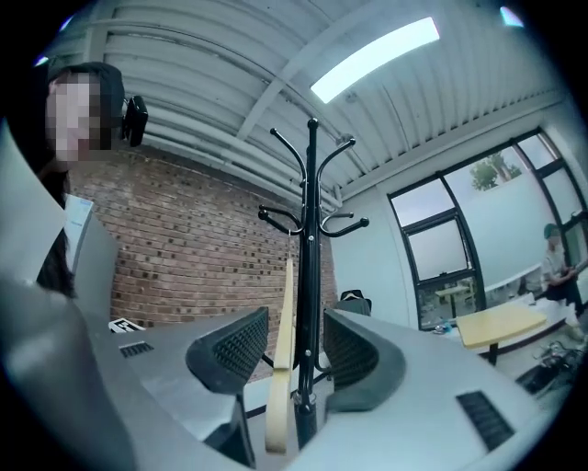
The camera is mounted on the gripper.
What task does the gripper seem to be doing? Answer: It seems to be handling a pale yellow strap or strip at the coat rack, perhaps hanging it up or taking it off.
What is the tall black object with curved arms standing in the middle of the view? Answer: A coat rack
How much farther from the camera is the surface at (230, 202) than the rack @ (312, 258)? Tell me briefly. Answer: Roughly 3.4 feet.
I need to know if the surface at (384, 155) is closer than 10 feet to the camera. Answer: Yes.
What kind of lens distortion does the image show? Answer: Fisheye distortion with dark, rounded corners
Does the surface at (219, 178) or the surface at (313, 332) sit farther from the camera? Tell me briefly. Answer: I think the surface at (219, 178).
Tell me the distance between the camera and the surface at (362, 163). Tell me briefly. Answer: Its depth is about 5.9 feet.
